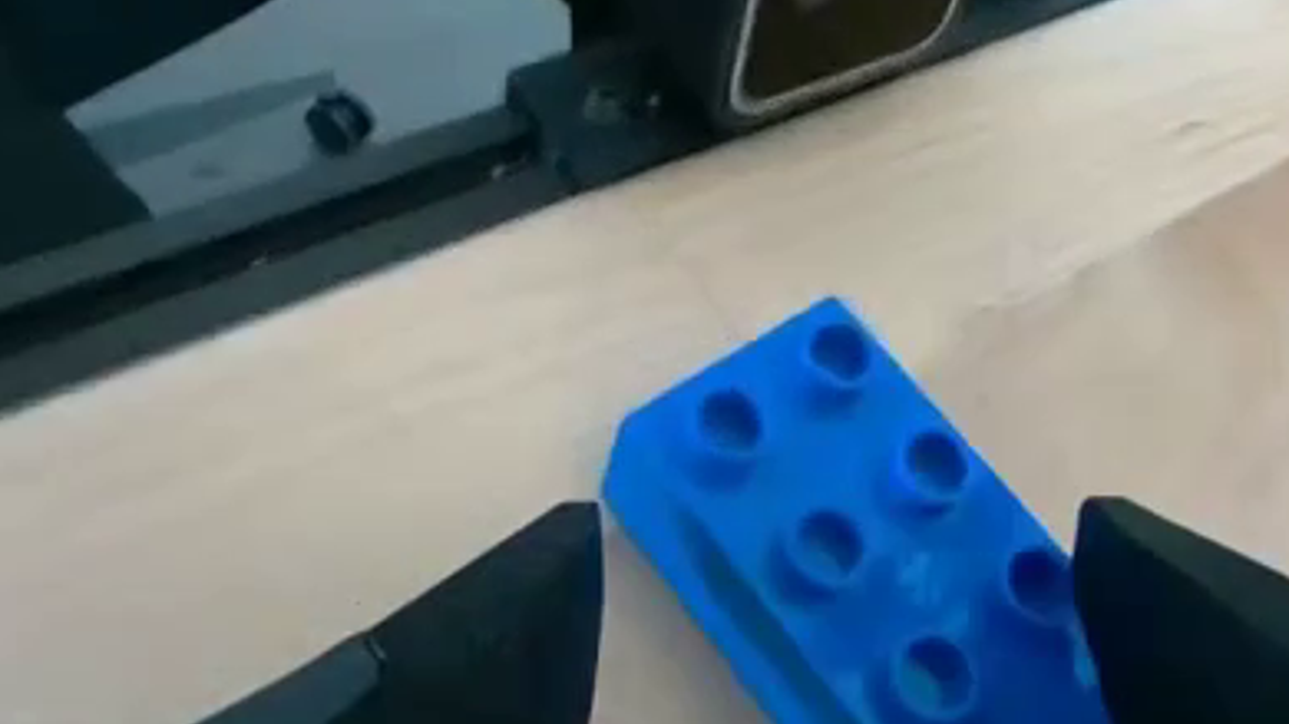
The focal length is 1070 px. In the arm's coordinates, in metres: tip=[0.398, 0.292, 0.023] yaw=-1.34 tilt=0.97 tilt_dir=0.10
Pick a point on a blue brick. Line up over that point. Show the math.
Blue brick: pixel (880, 623)
Going straight down, the gripper lands at: (818, 575)
Offset right in the picture ≈ 0.007 m
Offset up in the picture ≈ -0.005 m
Picture right, in the arm's axes = (cos(yaw), sin(yaw)) = (cos(-1.34), sin(-1.34)) = (0.229, -0.973)
Picture up, in the arm's axes = (-sin(yaw), cos(yaw)) = (0.973, 0.229)
Move = offset right × picture right + offset up × picture up = 0.007 × (0.229, -0.973) + (-0.005) × (0.973, 0.229) = (-0.003, -0.008) m
Target = tip + move = (0.398, 0.292) + (-0.003, -0.008) = (0.395, 0.284) m
Distance to move = √((-0.003)² + (-0.008)²) = 0.009 m
Lined up to begin with (within 0.02 m)? 0.009 < 0.02, so yes
